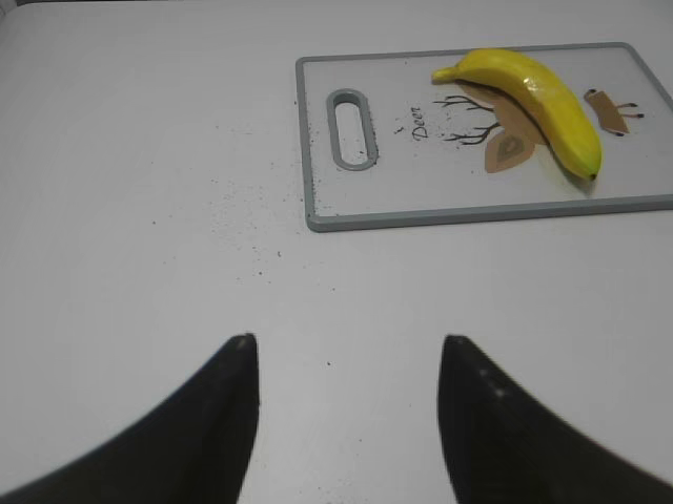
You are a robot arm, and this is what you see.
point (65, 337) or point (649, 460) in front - point (649, 460)
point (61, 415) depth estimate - 332 mm
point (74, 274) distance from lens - 396 mm
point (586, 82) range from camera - 512 mm
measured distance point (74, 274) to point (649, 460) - 408 mm
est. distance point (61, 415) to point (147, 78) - 348 mm
